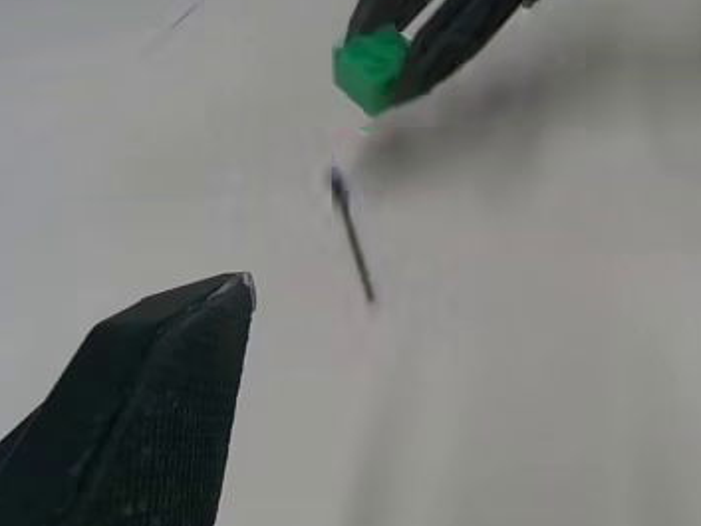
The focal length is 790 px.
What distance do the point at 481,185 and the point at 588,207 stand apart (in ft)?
0.160

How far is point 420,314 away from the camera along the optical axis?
0.285m

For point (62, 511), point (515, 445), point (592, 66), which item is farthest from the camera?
point (592, 66)

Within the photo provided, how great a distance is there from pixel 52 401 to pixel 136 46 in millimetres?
510

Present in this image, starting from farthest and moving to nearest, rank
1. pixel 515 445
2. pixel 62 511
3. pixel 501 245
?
pixel 501 245 → pixel 515 445 → pixel 62 511

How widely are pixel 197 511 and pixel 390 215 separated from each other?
255mm

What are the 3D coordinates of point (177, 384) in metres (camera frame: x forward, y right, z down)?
(0.081, -0.017, 0.012)

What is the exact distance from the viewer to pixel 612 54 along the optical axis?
0.392 metres

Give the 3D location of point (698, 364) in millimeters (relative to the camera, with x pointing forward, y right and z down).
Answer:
(243, 113, 33)

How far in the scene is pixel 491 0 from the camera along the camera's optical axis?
11.89 inches

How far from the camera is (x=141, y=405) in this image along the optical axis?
0.240 feet

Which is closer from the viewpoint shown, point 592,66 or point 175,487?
point 175,487

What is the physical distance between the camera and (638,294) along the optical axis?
271 millimetres

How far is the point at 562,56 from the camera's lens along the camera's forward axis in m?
0.399

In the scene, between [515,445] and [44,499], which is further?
[515,445]

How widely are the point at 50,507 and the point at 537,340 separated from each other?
0.722ft

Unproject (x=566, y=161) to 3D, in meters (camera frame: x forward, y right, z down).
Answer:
(0.337, 0.096, -0.045)

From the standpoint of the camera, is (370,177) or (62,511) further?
(370,177)

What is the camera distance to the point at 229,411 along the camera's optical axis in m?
0.096

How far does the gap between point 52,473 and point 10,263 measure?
1.086ft

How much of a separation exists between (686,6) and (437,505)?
333mm

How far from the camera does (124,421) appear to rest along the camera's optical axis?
0.070 m

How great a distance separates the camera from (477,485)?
229mm
